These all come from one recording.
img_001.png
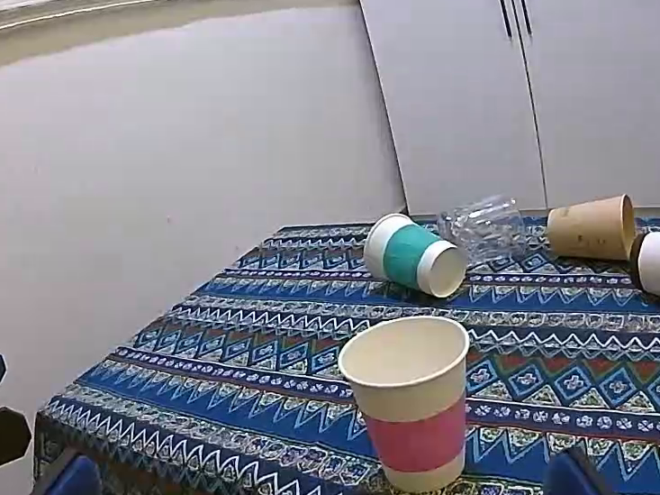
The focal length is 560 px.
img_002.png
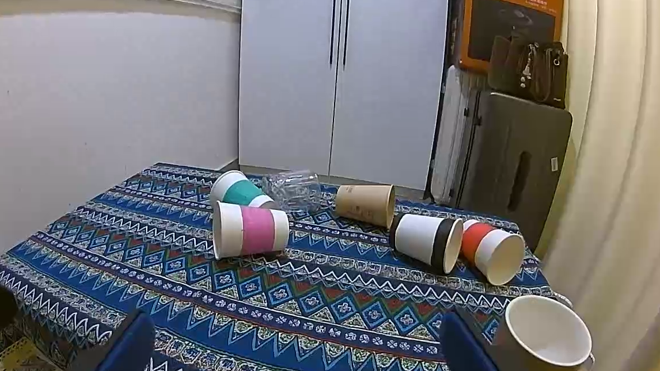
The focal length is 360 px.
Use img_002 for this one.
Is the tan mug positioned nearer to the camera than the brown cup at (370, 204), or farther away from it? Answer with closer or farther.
Closer
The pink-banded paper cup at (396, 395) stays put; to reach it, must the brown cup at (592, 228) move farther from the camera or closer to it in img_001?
Closer
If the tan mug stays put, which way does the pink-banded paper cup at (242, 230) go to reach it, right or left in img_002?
Right
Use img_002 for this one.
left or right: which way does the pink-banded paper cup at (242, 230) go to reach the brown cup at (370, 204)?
Right
